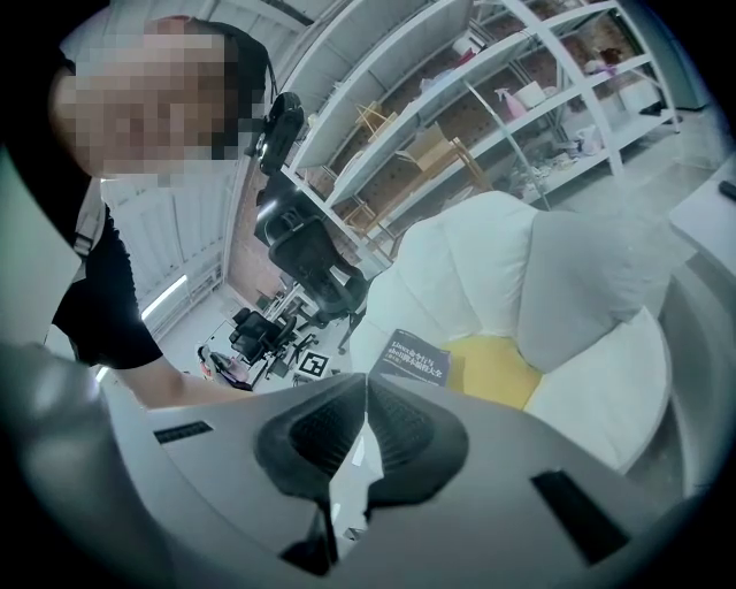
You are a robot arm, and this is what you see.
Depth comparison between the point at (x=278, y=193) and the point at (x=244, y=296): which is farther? point at (x=244, y=296)
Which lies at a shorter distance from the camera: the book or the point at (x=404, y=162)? book
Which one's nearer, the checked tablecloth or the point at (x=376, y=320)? not in the image
